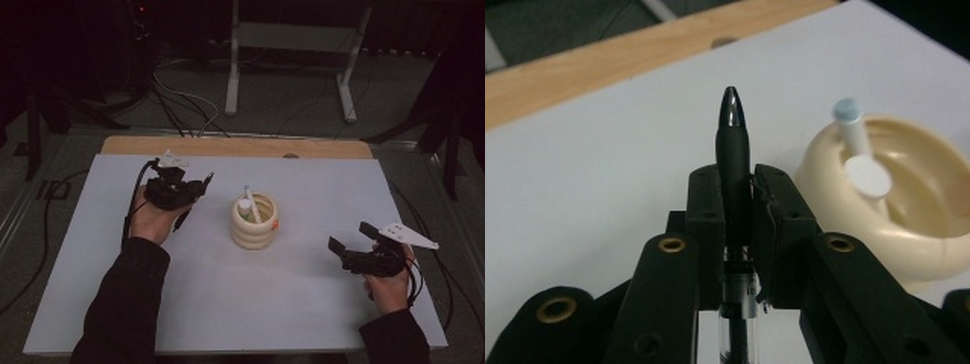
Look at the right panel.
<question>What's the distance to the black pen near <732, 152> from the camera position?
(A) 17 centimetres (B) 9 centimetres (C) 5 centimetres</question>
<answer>(B) 9 centimetres</answer>
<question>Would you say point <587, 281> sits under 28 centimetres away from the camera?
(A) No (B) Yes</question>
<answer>(B) Yes</answer>
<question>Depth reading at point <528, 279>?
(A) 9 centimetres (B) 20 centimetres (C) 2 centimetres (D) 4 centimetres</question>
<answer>(B) 20 centimetres</answer>
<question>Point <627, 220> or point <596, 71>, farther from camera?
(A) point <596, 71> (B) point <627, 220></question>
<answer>(A) point <596, 71></answer>
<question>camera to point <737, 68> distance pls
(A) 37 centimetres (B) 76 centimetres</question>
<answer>(A) 37 centimetres</answer>
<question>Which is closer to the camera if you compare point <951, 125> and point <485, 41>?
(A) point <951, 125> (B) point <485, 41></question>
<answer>(A) point <951, 125></answer>
